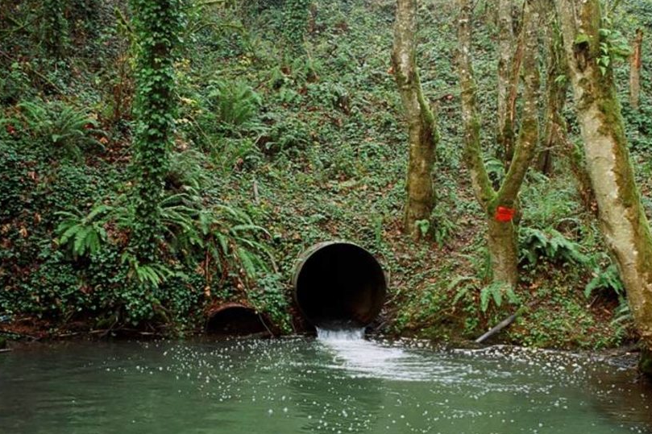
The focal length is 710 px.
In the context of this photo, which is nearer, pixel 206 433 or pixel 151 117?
pixel 206 433

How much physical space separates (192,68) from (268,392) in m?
14.5

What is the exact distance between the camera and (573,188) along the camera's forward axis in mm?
16535

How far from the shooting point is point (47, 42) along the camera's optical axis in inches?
676

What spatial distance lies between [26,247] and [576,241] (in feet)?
34.3

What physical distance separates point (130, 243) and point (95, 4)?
414 inches

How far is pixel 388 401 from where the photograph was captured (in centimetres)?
792

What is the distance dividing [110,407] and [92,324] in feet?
15.2

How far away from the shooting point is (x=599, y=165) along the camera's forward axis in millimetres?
8259

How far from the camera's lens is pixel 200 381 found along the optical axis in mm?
8585

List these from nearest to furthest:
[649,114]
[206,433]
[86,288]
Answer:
[206,433], [86,288], [649,114]

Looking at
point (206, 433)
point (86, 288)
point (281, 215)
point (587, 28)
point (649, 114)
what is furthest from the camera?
point (649, 114)

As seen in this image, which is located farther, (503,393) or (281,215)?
(281,215)

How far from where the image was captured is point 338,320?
1371 cm

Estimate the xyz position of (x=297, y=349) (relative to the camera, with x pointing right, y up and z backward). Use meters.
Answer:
(-0.46, -2.15, -11.43)

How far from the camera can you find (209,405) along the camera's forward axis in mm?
7431

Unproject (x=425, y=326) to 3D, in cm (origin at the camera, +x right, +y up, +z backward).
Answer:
(178, -195, -1256)

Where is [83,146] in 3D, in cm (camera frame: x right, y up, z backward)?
(-489, 141, -1425)

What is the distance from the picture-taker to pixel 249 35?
23172mm

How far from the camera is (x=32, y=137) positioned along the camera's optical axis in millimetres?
13618

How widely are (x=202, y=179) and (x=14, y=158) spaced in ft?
12.2

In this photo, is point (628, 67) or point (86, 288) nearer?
point (86, 288)

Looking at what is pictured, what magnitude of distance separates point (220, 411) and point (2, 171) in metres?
7.61
